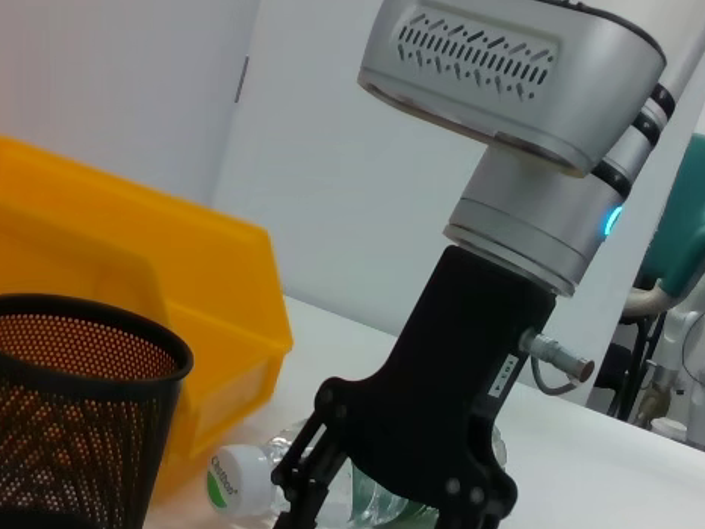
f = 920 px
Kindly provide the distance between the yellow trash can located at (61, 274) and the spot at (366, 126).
475 mm

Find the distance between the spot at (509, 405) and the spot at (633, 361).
1669 mm

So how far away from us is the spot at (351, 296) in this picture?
884 mm

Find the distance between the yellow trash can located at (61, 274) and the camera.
423 mm

